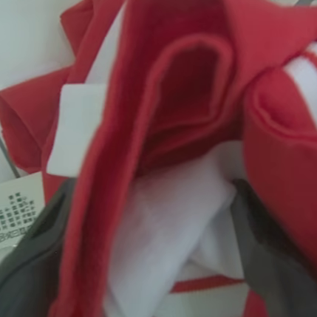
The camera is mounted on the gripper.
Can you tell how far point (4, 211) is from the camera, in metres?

0.152m

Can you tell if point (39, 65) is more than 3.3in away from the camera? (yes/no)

Yes

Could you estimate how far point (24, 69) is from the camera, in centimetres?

15.3cm

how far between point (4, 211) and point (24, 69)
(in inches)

2.4in

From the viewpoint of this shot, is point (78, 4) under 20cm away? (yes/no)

Yes

